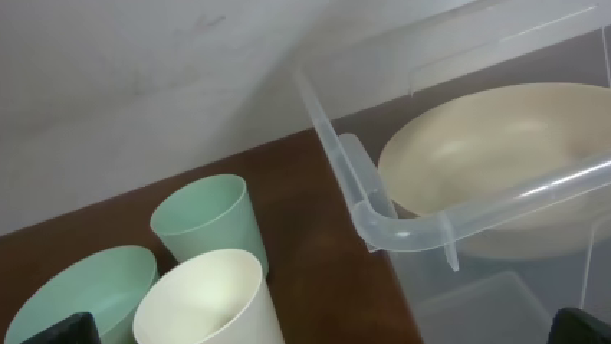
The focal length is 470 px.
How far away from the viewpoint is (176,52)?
22.71 inches

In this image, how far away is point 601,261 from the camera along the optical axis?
0.716 ft

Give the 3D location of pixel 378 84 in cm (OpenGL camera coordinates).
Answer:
(6.6, 7.9, -41.7)

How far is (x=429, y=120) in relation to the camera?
0.413m

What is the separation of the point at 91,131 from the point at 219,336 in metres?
0.456

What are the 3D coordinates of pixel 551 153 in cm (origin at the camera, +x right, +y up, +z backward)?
(20.7, 1.6, -38.0)

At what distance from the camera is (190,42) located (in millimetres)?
574

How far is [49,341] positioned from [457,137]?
38.2cm

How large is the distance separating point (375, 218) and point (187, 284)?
157 millimetres

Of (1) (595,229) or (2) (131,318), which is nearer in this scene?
(1) (595,229)

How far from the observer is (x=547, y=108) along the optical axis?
385mm

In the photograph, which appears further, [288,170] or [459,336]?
[288,170]

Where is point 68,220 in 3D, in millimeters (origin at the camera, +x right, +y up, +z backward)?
(-307, -64, -621)

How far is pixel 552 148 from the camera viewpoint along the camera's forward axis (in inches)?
14.97

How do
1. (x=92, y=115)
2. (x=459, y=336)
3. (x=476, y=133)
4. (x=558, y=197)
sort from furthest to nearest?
(x=92, y=115)
(x=476, y=133)
(x=459, y=336)
(x=558, y=197)

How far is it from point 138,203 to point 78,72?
174mm

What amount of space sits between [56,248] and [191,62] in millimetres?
274

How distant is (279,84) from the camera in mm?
604

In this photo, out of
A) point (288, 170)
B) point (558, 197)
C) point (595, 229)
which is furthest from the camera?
point (288, 170)

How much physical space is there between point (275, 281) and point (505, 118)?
245 mm

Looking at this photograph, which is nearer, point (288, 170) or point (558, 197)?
point (558, 197)

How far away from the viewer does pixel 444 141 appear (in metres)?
0.411

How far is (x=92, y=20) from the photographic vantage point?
0.555 meters
